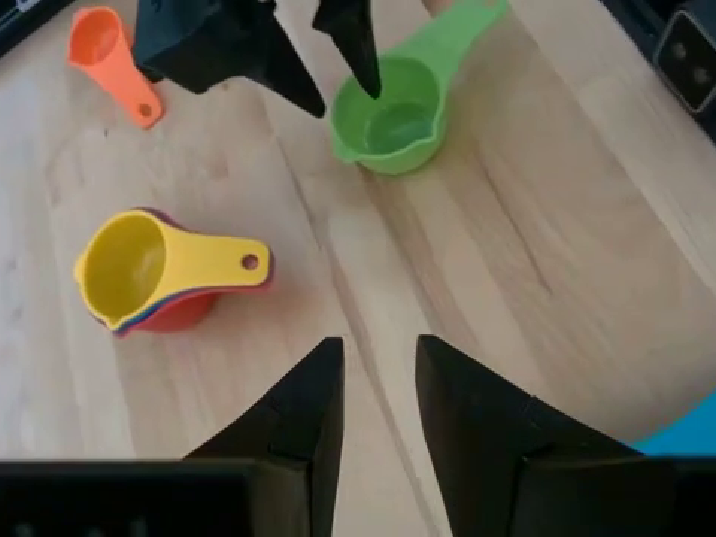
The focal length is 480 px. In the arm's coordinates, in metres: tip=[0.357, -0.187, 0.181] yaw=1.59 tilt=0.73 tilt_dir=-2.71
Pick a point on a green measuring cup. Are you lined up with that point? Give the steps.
Green measuring cup: pixel (387, 127)
Spot straight below the gripper: (472, 398)
Error right in the image ≈ -0.041 m
Error up in the image ≈ 0.181 m
Image right, in the arm's axes = (cos(yaw), sin(yaw)) = (cos(1.59), sin(1.59)) = (-0.019, 1.000)
Image up, in the arm's axes = (-sin(yaw), cos(yaw)) = (-1.000, -0.019)
Move = error right × image right + error up × image up = -0.041 × (-0.019, 1.000) + 0.181 × (-1.000, -0.019) = (-0.180, -0.044) m
Goal = tip + move = (0.357, -0.187) + (-0.180, -0.044) = (0.177, -0.231) m
Length of the move = √((-0.180)² + (-0.044)²) = 0.185 m
Lined up (within 0.02 m)? 0.185 ≥ 0.02, so no
